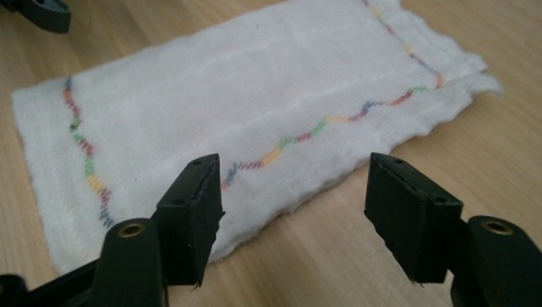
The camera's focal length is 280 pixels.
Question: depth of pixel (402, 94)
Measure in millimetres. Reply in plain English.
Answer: Pixel (402, 94) sits about 190 millimetres away.

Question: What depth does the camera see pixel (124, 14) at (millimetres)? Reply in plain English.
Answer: Roughly 213 millimetres.

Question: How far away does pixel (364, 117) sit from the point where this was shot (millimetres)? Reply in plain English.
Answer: Close to 178 millimetres.

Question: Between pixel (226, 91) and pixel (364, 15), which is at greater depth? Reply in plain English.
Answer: Pixel (364, 15) is the farther one.

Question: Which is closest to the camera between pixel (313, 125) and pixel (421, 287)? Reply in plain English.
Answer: The nearer one is pixel (421, 287).

